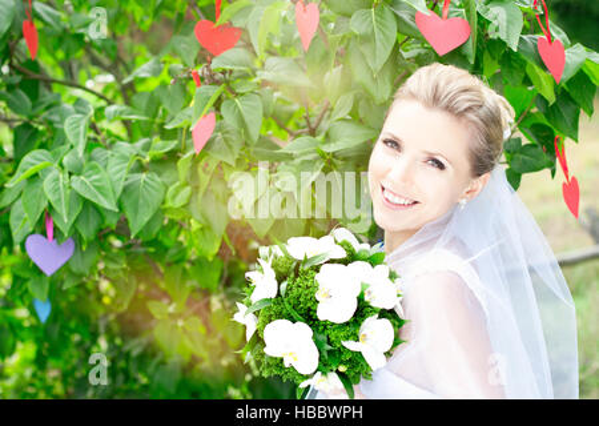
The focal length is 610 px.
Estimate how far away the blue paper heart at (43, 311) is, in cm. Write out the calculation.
Endpoints: (42, 300), (42, 323)
Real size ≈ 7.1 cm
Size in the image = 323 − 300 = 23 px
Depth = focal length × real size / size in the image = 610 × 7.1 / 23 = 188.3 cm
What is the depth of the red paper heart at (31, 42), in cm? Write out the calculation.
Endpoints: (24, 19), (35, 57)
Real size ≈ 10.8 cm
Size in the image = √((35 − 24)² + (57 − 19)²) = 40 px
Depth = focal length × real size / size in the image = 610 × 10.8 / 40 = 164.7 cm
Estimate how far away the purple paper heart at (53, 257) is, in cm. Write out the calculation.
Endpoints: (25, 248), (75, 248)
Real size ≈ 13.2 cm
Size in the image = 75 − 25 = 50 px
Depth = focal length × real size / size in the image = 610 × 13.2 / 50 = 161.0 cm
